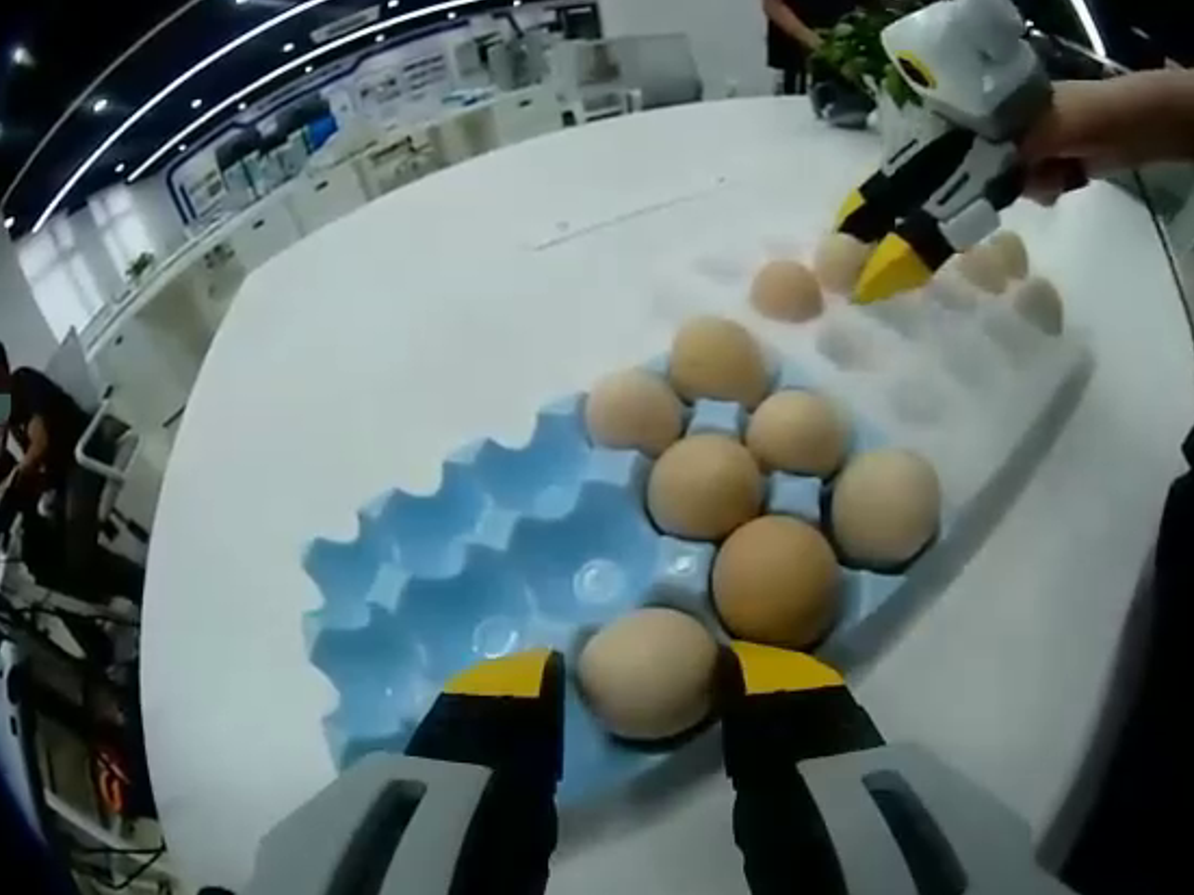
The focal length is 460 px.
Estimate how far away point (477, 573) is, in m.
0.153
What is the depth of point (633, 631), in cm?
11.5
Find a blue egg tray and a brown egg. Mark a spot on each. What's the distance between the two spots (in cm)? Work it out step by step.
Blue egg tray: pixel (534, 545), depth ≈ 15.9 cm
Brown egg: pixel (707, 480), depth ≈ 14.5 cm
Gap across the image ≈ 6.4 cm
Depth gap = 15.9 − 14.5 = 1.4 cm
Total distance = √(gap across the image² + depth gap²) = √(6.4² + 1.4²) = 6.6 cm
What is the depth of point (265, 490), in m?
0.244
